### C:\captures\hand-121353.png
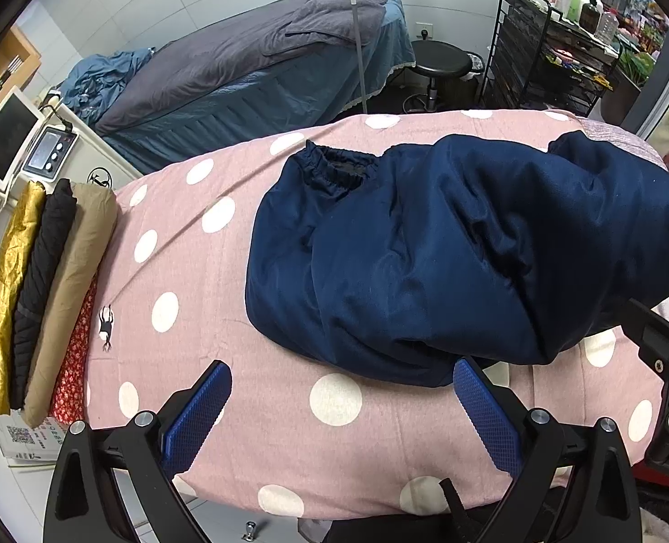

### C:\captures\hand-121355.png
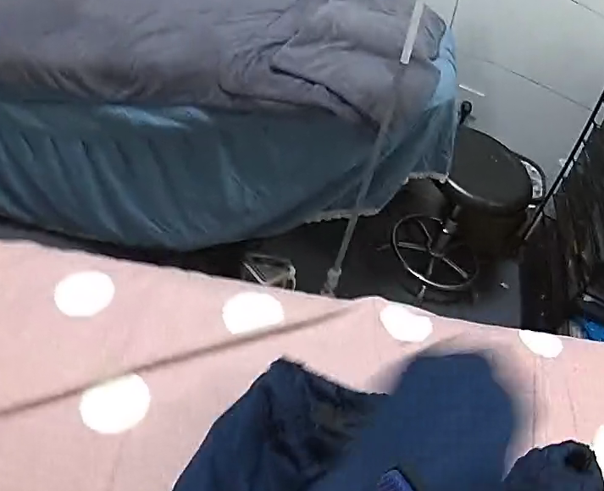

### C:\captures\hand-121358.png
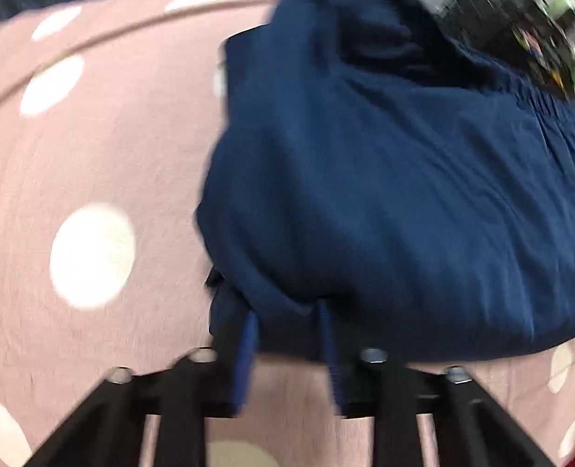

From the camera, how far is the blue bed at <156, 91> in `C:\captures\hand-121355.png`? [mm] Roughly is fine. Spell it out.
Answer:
nine hundred seventy millimetres
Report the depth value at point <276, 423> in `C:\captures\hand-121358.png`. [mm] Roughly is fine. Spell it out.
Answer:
one hundred fifty-five millimetres
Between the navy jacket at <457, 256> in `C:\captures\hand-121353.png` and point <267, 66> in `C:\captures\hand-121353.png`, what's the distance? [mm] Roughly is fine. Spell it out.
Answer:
nine hundred seventeen millimetres
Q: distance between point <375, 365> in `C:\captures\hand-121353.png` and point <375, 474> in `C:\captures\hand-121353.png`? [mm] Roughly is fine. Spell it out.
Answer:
one hundred sixty-two millimetres
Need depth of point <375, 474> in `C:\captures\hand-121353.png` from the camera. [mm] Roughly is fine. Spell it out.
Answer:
two hundred sixty-seven millimetres
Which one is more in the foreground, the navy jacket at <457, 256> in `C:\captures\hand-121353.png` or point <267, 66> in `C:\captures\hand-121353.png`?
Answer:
the navy jacket at <457, 256> in `C:\captures\hand-121353.png`
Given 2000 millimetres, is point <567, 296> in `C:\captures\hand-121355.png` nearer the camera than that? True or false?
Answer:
true
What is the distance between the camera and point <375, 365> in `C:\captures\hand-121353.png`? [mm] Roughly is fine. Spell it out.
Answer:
two hundred thirty-five millimetres
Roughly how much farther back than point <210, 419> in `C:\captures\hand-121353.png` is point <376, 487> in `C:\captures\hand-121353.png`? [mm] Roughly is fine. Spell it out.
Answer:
one hundred seventy millimetres
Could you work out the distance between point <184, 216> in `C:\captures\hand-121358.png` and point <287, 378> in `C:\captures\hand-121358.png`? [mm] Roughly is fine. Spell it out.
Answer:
one hundred twenty-two millimetres
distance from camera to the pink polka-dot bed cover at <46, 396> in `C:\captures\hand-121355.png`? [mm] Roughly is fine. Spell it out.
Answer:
four hundred fifty-seven millimetres
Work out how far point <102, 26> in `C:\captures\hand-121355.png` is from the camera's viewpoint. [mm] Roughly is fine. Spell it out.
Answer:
one thousand fifty millimetres
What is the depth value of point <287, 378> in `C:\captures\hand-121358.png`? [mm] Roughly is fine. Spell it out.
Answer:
one hundred sixty-four millimetres
